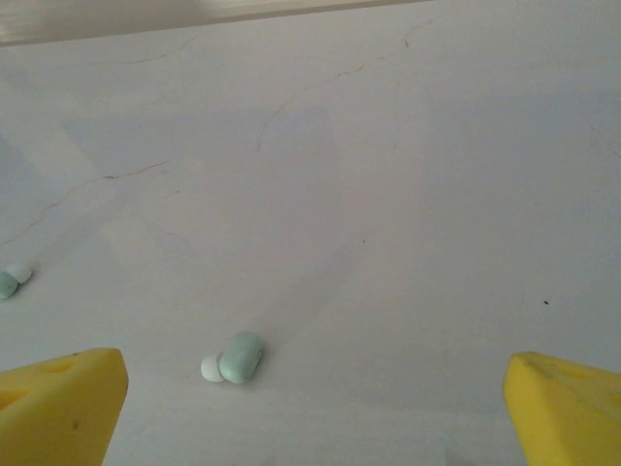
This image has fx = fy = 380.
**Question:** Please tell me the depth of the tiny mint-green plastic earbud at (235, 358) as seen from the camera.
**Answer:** 0.156 m.

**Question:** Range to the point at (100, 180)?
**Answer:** 0.264 m.

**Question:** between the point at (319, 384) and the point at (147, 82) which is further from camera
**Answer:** The point at (147, 82).

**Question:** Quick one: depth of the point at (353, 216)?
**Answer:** 0.207 m.

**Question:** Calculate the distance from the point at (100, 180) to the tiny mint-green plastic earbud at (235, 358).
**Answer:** 0.181 m.

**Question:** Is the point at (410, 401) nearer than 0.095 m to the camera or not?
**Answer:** No.

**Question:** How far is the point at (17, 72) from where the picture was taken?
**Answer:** 0.403 m.

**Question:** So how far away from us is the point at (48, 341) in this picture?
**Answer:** 0.189 m.

